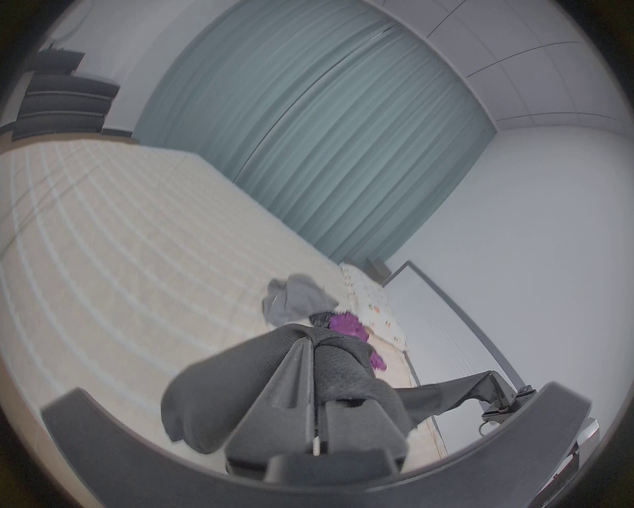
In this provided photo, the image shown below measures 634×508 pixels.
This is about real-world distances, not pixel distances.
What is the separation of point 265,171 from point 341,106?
89.7 centimetres

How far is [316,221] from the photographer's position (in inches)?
62.75

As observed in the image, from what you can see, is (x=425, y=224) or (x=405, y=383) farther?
(x=425, y=224)

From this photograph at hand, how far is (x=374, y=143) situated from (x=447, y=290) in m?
1.331

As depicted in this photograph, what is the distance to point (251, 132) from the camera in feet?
4.169

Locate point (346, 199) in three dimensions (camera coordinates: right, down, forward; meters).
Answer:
(0.274, -0.498, 1.516)

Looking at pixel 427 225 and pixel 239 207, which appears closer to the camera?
pixel 239 207

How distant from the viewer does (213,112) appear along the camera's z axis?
1.172m

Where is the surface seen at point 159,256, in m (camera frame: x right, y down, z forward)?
(-0.398, 0.006, 0.340)

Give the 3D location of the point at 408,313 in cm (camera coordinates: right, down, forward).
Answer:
(64.5, 41.8, 106.6)

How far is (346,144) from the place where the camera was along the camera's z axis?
52.47 inches

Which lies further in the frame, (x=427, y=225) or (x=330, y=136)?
(x=427, y=225)

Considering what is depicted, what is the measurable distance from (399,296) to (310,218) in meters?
1.029

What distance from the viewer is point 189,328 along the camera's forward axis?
0.936ft

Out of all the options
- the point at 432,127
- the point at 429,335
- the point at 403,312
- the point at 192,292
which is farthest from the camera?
the point at 432,127

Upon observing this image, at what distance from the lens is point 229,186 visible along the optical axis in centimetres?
107.0

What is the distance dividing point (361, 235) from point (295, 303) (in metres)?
1.322

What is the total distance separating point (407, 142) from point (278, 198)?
1.329 metres

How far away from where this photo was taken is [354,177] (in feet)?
4.721

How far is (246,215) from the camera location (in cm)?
91.7

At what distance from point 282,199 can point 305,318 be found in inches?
47.56

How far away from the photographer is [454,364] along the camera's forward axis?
2.031 ft

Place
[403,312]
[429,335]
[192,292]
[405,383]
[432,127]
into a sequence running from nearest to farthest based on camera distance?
[192,292], [405,383], [429,335], [403,312], [432,127]
